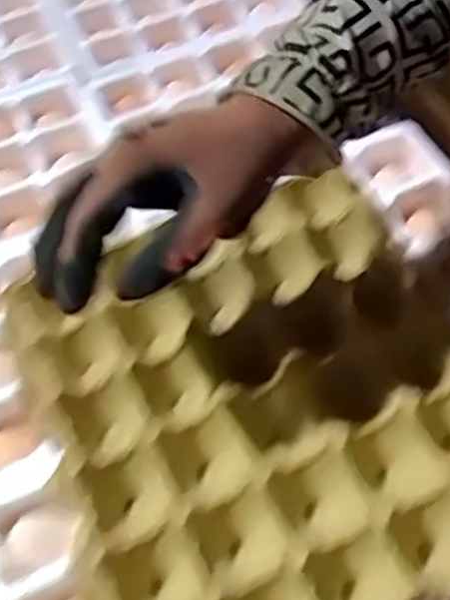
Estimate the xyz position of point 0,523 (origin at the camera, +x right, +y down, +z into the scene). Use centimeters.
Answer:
(-14.1, 13.9, 47.4)

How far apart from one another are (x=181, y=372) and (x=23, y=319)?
0.379 feet

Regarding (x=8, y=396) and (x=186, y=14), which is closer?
(x=8, y=396)

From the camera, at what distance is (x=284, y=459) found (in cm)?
45.4

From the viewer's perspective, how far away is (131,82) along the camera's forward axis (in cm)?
67.7

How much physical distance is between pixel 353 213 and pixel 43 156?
30.8 centimetres

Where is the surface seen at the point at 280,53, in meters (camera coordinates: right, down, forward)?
(0.029, -0.130, 0.359)

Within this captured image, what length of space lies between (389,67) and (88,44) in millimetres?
427

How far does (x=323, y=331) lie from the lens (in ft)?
1.612

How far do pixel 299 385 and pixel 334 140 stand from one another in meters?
0.168

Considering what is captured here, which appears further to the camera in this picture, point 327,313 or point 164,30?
point 164,30

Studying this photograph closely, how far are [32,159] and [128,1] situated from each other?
22.4 centimetres

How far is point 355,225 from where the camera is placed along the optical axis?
52.1 centimetres

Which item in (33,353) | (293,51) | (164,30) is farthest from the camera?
(164,30)

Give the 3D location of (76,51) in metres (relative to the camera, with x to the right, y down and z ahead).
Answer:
(-0.152, -0.255, 0.707)

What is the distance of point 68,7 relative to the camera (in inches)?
29.52

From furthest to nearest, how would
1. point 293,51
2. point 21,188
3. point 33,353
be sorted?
point 21,188
point 33,353
point 293,51

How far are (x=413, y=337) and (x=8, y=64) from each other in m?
0.490

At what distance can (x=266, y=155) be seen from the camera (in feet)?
1.102

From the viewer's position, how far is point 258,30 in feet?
2.319

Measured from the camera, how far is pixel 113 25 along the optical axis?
727 mm

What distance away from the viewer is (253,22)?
72.7 centimetres

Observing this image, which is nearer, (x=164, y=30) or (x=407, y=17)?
(x=407, y=17)
